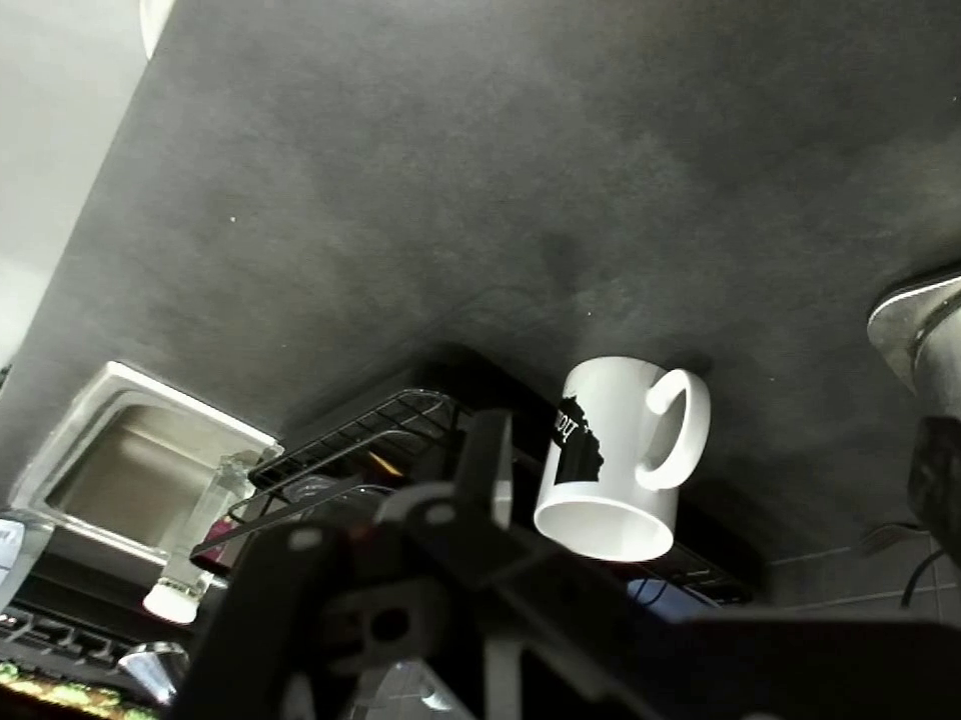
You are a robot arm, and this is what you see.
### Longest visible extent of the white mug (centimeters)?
13.3 cm

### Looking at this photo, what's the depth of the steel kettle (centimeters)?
37.1 cm

